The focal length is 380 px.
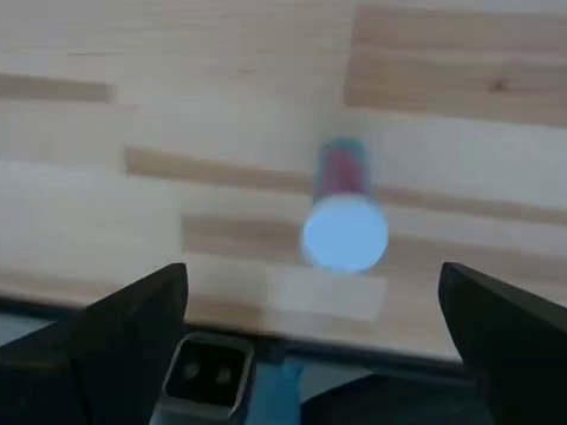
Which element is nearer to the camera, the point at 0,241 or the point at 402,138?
the point at 402,138

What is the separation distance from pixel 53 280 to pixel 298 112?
0.605 feet

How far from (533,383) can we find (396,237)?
0.12m

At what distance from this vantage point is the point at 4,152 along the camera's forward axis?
0.19 m

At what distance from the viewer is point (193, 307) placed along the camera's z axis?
23.0 centimetres

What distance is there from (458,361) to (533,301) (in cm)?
17.1

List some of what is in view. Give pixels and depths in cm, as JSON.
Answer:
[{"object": "pale wooden plank tabletop", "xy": [75, 141], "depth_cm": 18.2}, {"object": "small grey camera-like block", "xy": [202, 377], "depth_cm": 20.1}]

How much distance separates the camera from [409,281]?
7.91 inches

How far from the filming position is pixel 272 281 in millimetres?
212

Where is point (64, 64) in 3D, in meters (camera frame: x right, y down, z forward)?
(-0.095, -0.064, 0.164)

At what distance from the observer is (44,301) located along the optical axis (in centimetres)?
24.5

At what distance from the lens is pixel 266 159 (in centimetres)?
17.5

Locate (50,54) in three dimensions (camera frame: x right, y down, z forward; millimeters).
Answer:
(-101, -68, 162)

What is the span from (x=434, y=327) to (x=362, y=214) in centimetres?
13.3

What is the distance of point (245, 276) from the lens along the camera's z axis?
0.21 meters

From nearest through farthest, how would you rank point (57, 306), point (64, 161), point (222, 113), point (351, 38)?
point (351, 38) < point (222, 113) < point (64, 161) < point (57, 306)

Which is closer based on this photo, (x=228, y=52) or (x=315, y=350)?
(x=228, y=52)

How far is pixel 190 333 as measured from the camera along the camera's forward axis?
0.21 m
